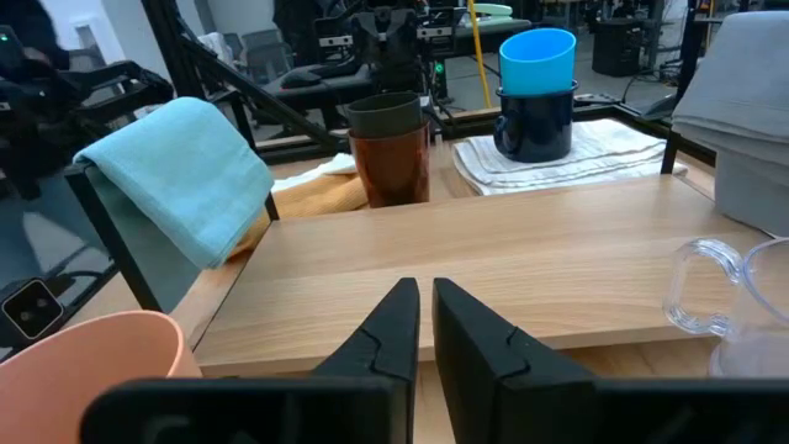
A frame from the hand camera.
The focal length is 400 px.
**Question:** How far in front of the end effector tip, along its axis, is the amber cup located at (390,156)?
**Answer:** ~12.0 inches

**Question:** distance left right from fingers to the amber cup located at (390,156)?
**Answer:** left 0.5 inches

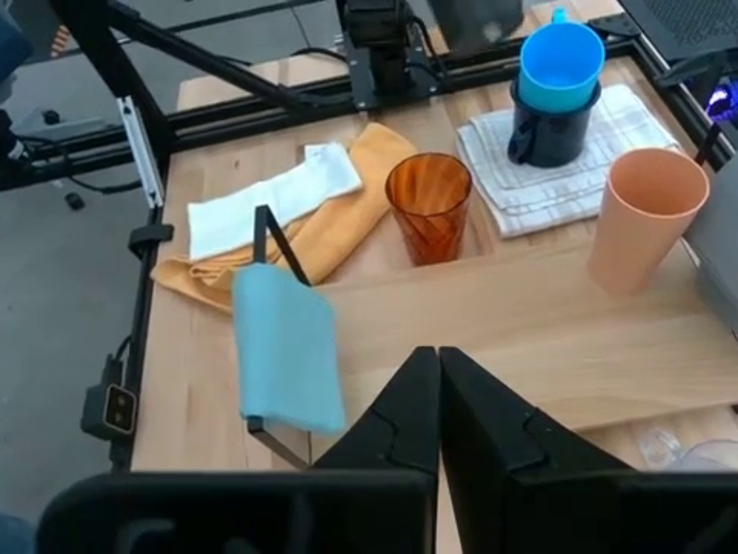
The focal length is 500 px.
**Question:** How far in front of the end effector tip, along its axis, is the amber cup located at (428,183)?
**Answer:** ~17.4 inches

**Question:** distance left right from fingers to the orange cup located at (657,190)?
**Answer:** right 8.6 inches

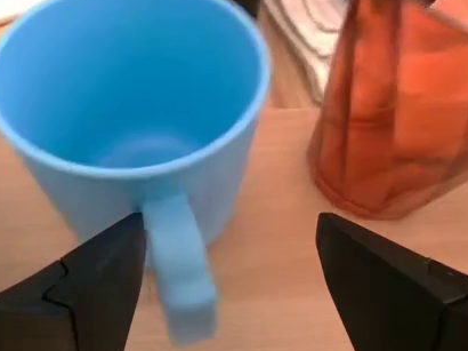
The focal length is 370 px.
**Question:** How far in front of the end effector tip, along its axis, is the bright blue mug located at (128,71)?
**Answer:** ~2.9 inches

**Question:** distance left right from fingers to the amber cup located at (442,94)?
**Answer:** right 2.5 inches

